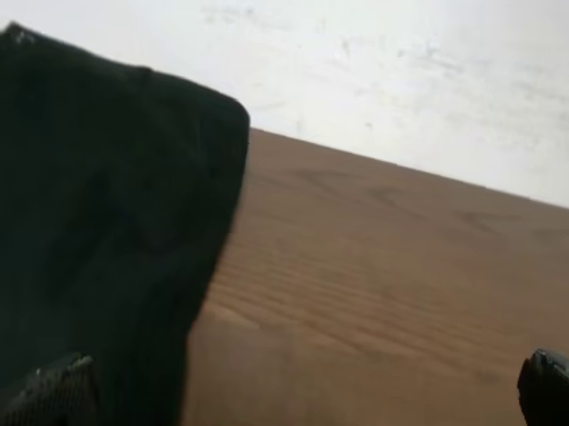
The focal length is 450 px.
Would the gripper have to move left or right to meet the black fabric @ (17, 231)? left
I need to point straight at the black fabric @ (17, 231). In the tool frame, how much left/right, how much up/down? left by 167 millimeters, then down by 46 millimeters
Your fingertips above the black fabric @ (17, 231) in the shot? no
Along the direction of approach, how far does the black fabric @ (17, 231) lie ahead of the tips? around 153 millimeters
